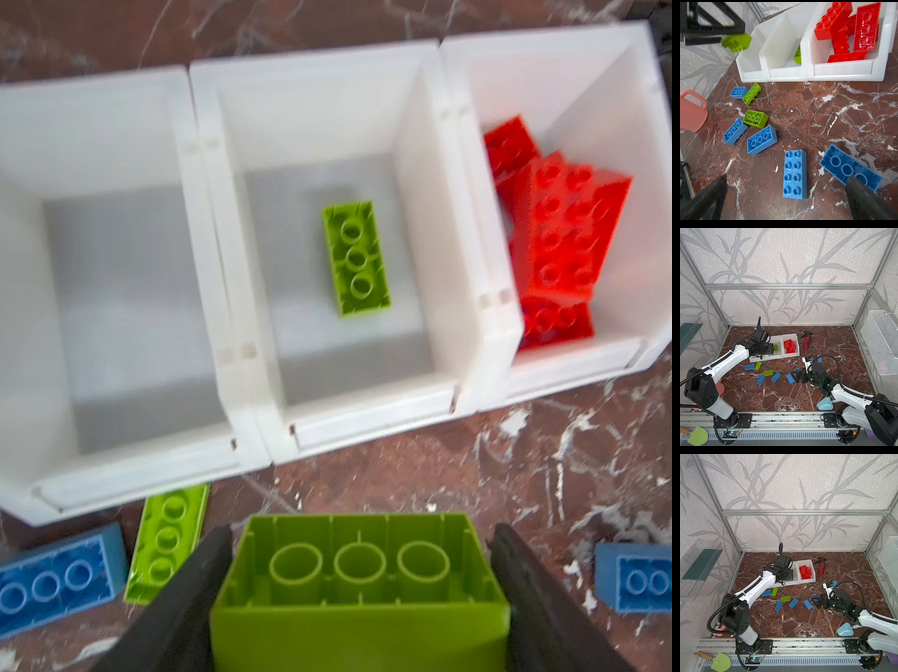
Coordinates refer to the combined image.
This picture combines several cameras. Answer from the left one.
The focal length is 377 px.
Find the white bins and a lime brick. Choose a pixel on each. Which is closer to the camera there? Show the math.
White bins: pixel (198, 233), depth ≈ 16.4 cm
Lime brick: pixel (358, 588), depth ≈ 8.4 cm
Comparison: 8.4 < 16.4
Closer: lime brick
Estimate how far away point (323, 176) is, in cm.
25.0
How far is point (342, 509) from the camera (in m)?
0.24
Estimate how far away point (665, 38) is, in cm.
28.0
